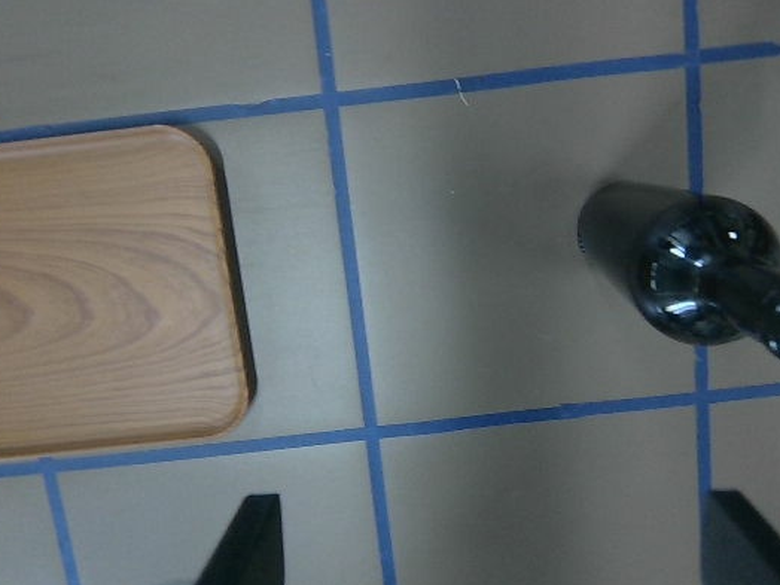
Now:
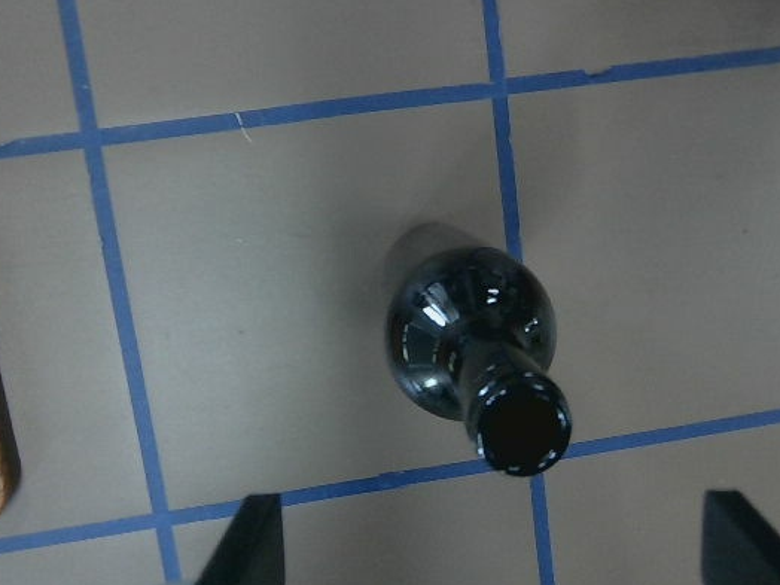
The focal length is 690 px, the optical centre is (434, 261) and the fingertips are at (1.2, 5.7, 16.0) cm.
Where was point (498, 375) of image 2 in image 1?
out of view
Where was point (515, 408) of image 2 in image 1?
out of view
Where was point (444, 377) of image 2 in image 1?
[704, 302]
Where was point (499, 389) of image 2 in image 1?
out of view
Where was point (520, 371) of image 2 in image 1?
out of view
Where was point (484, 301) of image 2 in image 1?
[727, 242]
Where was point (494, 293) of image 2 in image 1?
[734, 236]
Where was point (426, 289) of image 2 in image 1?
[670, 234]
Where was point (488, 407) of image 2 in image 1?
out of view
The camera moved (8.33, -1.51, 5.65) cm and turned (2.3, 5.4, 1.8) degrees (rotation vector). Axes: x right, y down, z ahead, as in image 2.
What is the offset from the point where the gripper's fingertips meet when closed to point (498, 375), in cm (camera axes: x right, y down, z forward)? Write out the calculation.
Match in image 1: out of view, so can't triangulate
Depth ≈ 19.6 cm
Right of the camera = (x - centre x) × depth / focal length = (498 - 434) × 19.6 / 690 = 1.8 cm
Down from the camera = (y - centre y) × depth / focal length = (375 - 261) × 19.6 / 690 = 3.2 cm
Offset = (right, down, depth) - fingertips = (1.8, 3.2, 19.6) - (1.2, 5.7, 16.0) = (0.6, -2.5, 3.6) cm
Between the fingers? no
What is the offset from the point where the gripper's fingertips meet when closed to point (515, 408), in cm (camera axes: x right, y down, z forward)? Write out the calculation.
Match in image 1: out of view, so can't triangulate
Depth ≈ 18.7 cm
Right of the camera = (x - centre x) × depth / focal length = (515 - 434) × 18.7 / 690 = 2.2 cm
Down from the camera = (y - centre y) × depth / focal length = (408 - 261) × 18.7 / 690 = 4.0 cm
Offset = (right, down, depth) - fingertips = (2.2, 4.0, 18.7) - (1.2, 5.7, 16.0) = (1.0, -1.7, 2.7) cm
Between the fingers? no
